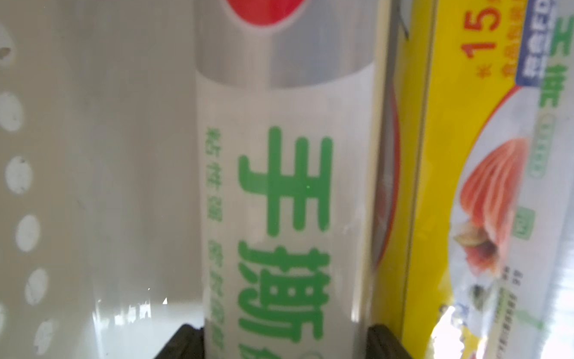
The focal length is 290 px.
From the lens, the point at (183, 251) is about 0.108 m away.
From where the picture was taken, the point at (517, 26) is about 0.067 m away.
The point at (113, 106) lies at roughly 0.093 m from the camera.
